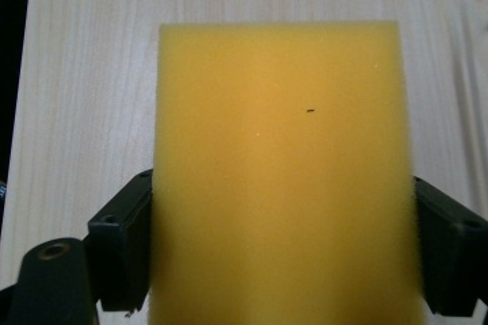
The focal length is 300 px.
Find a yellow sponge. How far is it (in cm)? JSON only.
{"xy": [283, 241], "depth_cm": 7.5}
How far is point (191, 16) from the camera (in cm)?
15.5
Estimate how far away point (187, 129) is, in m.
0.077
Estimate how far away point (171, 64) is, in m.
0.078
